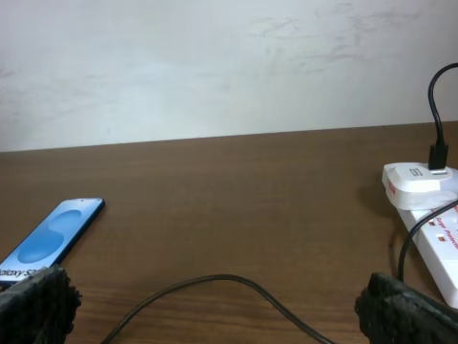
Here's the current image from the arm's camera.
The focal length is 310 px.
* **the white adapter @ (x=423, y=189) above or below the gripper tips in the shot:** above
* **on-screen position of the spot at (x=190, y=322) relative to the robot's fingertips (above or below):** below
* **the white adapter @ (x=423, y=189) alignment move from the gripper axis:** 20.5 centimetres to the right, 7.6 centimetres down
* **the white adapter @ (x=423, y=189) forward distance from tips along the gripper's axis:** 20.6 centimetres
